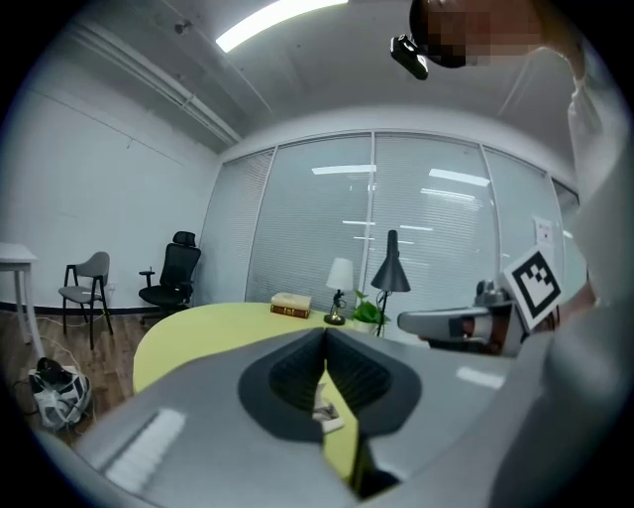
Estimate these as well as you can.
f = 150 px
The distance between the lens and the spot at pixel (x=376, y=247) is 105 centimeters.
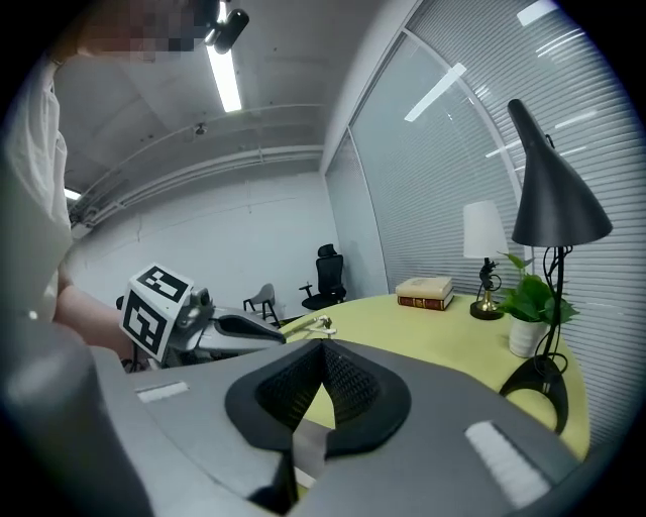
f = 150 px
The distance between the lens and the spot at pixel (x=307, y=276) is 246 centimeters.
